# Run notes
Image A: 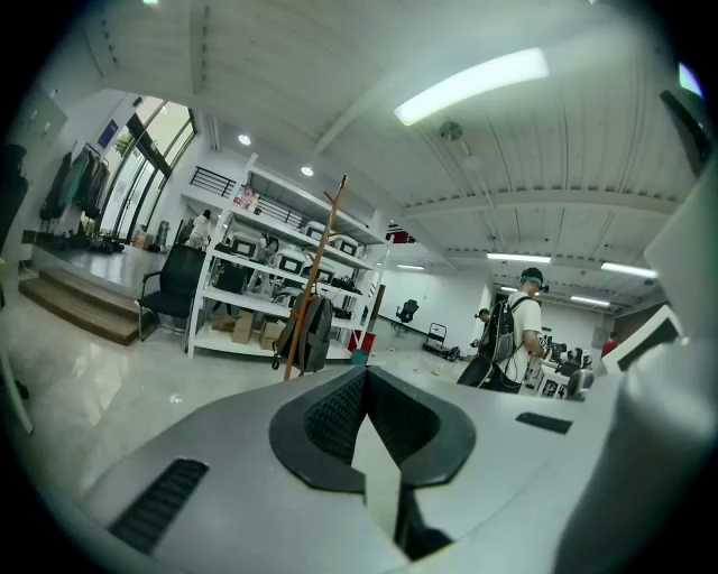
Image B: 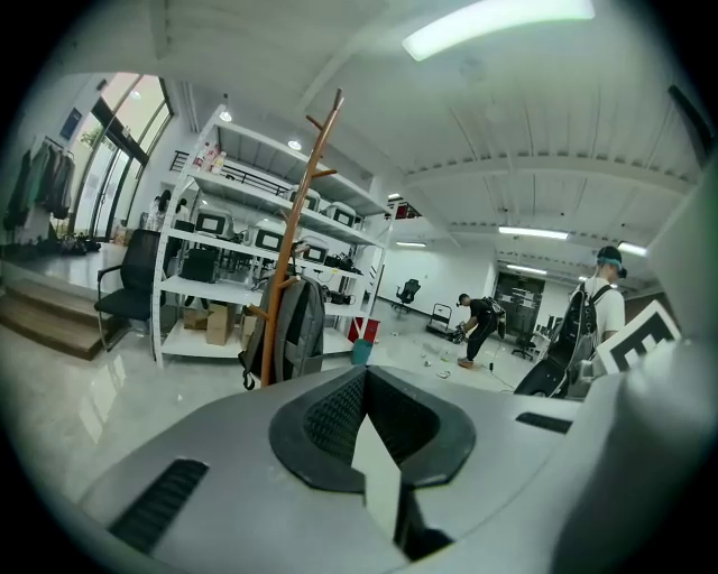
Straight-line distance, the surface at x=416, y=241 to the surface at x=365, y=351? About 4.92 m, straight-line.
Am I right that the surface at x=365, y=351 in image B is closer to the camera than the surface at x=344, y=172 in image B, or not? yes
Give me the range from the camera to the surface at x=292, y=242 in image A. Approximately 2.07 m.
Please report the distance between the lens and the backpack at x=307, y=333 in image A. Approximately 0.86 m.
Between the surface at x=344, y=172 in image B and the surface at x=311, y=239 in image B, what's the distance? roughly 1.75 m
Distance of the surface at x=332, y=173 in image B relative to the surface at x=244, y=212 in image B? I'd say 1.47 m.
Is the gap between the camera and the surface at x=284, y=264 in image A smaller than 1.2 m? no
